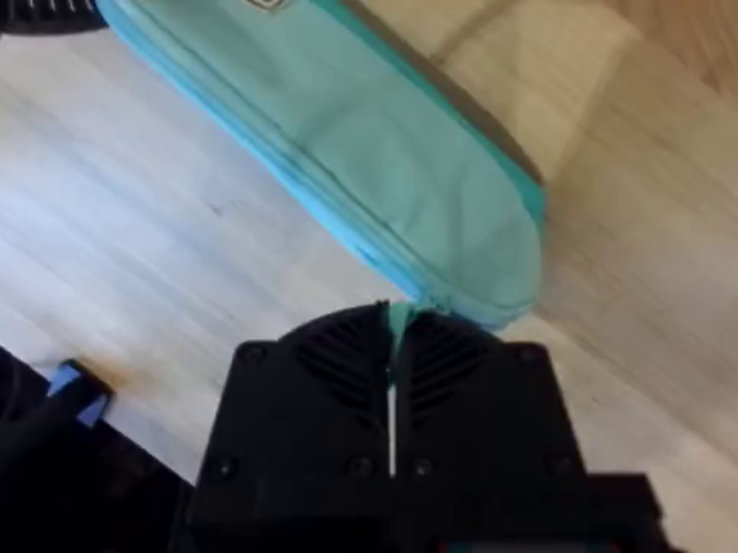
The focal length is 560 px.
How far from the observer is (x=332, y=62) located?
0.24 m

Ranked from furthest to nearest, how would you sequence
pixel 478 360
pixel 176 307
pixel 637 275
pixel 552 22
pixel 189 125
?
pixel 176 307, pixel 189 125, pixel 637 275, pixel 552 22, pixel 478 360

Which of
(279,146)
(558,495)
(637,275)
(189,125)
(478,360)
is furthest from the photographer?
(189,125)

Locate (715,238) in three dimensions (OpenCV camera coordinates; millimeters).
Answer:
(168, -18, 267)

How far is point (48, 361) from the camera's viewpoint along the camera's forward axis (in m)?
0.46

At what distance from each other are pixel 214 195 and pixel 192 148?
0.03 meters

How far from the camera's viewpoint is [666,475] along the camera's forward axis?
0.33 meters

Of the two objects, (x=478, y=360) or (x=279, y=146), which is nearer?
(x=478, y=360)

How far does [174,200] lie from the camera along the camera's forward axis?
35.3 centimetres

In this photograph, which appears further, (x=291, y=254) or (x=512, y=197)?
(x=291, y=254)

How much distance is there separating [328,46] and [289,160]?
0.202 ft

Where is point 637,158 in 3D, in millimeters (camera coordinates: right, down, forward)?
(127, -56, 262)

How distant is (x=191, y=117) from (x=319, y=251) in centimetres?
10.6

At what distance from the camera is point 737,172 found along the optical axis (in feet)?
0.83

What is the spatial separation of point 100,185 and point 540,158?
10.73 inches

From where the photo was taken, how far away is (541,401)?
12.9 cm

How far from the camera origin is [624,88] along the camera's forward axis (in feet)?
0.82

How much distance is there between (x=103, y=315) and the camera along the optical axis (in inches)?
16.44

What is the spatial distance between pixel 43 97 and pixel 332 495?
349 mm

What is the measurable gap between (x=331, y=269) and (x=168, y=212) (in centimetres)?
11.2

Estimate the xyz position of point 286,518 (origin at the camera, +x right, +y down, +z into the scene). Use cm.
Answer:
(-1.4, 4.1, 9.5)

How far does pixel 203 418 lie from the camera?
434mm

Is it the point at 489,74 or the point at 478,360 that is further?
the point at 489,74
